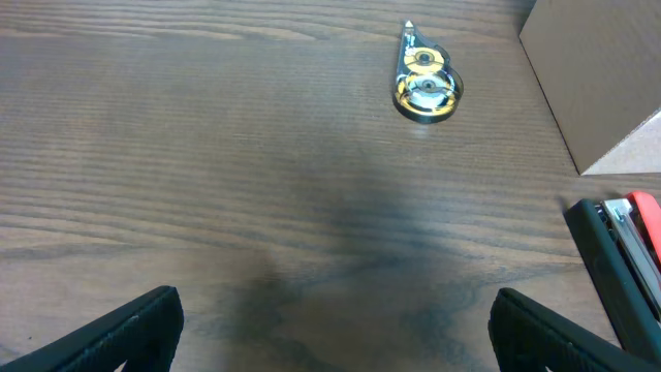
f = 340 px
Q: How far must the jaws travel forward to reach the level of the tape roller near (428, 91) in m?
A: approximately 0.162 m
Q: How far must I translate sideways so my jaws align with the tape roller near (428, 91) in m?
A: right: 0.064 m
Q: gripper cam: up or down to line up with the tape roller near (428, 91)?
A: up
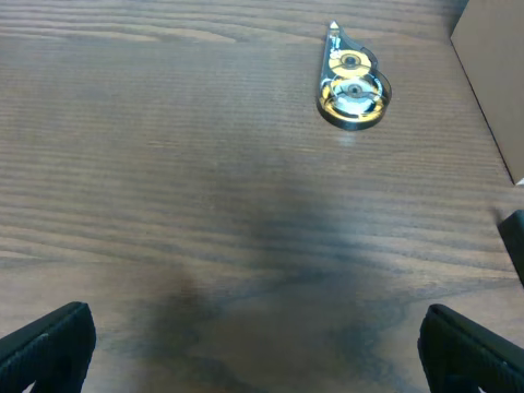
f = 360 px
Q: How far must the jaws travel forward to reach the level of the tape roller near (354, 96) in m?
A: approximately 0.162 m
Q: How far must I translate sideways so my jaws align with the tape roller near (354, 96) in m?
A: right: 0.064 m
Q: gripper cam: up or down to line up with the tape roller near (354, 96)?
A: up
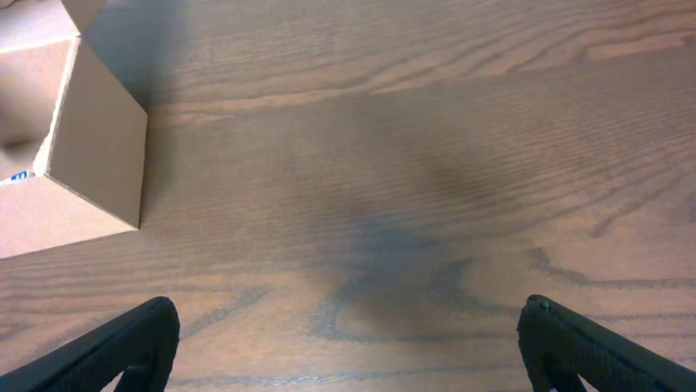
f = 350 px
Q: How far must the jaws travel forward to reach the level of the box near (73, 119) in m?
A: approximately 0.182 m
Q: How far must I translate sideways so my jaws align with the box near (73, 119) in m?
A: left: 0.200 m
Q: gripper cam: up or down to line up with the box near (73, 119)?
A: up
